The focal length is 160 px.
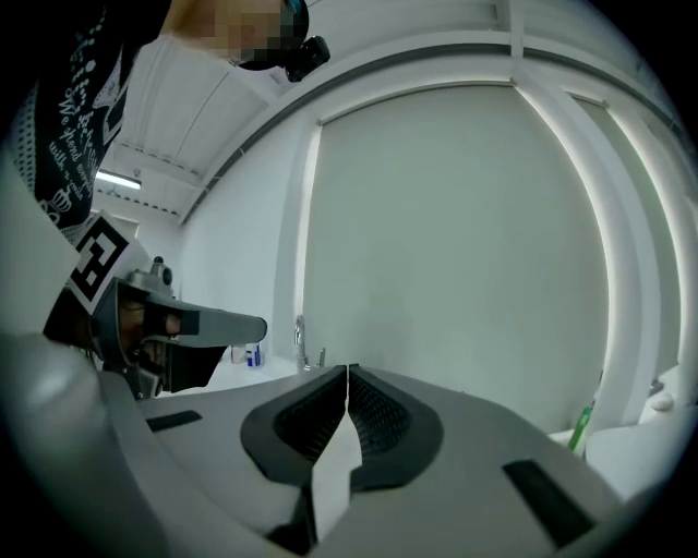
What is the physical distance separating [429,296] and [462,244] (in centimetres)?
26.1

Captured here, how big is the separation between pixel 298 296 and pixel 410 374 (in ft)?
2.21

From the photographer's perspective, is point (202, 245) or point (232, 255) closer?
point (232, 255)

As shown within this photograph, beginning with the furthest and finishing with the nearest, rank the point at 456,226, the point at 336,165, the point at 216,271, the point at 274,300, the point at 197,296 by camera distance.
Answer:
the point at 197,296
the point at 216,271
the point at 336,165
the point at 274,300
the point at 456,226

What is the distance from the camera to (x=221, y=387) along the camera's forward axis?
1.437ft

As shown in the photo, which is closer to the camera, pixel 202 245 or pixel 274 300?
pixel 274 300

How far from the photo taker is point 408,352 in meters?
0.63

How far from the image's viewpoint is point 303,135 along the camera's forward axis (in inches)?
37.35

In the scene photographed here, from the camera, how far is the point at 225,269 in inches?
41.08

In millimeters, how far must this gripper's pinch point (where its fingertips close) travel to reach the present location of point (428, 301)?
614

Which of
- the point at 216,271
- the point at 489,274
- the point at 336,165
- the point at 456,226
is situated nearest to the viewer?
the point at 489,274

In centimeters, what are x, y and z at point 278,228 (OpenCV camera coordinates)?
(-37.6, -27.5, 80.8)

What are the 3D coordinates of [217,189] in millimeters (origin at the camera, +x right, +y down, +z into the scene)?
(-1616, -1117, 1539)

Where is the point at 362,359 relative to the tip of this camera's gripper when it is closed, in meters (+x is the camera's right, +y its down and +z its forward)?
(0.064, 0.305, 0.600)

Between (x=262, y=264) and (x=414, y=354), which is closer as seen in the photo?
(x=414, y=354)

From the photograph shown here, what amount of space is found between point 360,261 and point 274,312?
484mm

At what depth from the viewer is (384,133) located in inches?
32.93

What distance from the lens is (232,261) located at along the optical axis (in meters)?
1.00

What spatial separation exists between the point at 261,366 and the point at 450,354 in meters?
0.81

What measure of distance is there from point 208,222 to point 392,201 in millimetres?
1909

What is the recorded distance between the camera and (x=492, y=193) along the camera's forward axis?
0.55 metres

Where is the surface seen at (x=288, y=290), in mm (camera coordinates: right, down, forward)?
(-321, 53, 830)

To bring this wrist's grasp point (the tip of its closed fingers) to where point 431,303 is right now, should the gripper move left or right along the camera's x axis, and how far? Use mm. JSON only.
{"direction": "right", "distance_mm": 334}

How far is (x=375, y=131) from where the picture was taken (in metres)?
0.87

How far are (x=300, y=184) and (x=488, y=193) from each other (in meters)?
1.02

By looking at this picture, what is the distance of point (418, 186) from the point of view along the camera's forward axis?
0.71 meters

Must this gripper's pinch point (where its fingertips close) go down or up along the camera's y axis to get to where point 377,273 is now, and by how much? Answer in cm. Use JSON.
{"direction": "up", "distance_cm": 8.6}
